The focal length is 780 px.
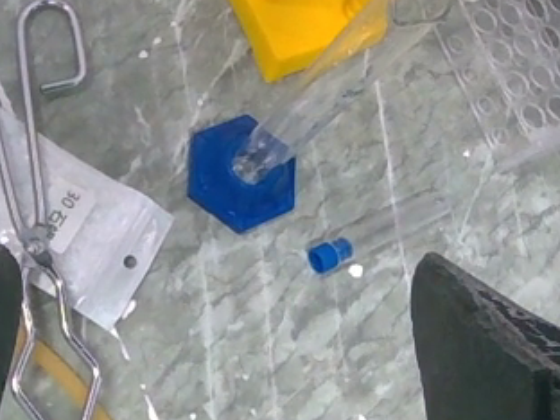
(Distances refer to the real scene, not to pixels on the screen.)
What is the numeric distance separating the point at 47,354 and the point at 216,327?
2.89 inches

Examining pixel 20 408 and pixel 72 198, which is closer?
pixel 20 408

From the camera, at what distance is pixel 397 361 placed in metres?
0.37

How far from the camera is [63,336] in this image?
1.044ft

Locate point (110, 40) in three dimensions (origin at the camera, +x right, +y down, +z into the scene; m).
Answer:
(-0.081, -0.081, 0.362)

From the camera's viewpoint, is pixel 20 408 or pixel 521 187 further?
pixel 521 187

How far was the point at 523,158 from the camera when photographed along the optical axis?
0.43m

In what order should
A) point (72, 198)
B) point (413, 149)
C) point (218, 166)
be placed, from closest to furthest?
1. point (72, 198)
2. point (218, 166)
3. point (413, 149)

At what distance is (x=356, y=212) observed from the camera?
1.266ft

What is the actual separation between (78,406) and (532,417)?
254 mm

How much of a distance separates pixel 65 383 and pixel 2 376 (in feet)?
0.58

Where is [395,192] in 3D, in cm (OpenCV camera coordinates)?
(5.8, -0.9, 39.7)

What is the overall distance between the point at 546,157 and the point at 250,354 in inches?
8.31

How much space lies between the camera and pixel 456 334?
12.0 centimetres

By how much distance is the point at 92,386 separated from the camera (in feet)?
1.01

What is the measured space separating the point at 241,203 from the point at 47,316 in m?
0.10

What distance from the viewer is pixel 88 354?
0.31 metres

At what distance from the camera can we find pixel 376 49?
1.278ft

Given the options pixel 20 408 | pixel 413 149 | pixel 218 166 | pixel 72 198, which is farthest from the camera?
pixel 413 149

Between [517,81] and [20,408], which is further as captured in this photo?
[517,81]

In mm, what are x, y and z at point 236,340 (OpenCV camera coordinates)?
(-20, 57, 345)

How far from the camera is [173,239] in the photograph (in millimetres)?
347

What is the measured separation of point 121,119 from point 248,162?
62 mm
